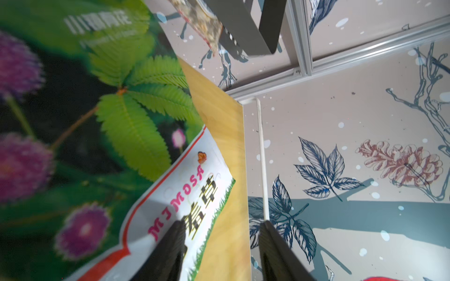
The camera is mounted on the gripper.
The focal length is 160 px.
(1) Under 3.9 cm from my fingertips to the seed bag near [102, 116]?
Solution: no
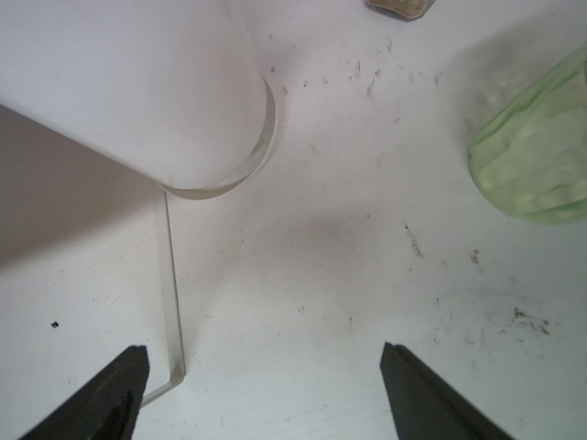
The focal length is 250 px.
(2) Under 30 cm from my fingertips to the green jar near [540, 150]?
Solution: yes
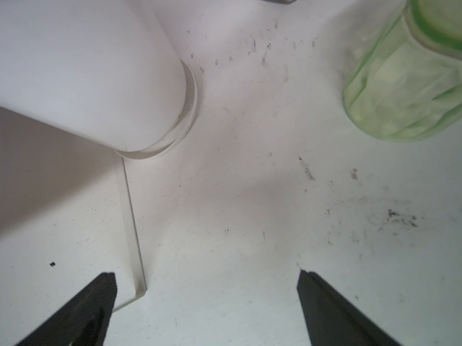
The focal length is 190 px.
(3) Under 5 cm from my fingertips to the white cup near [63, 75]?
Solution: no
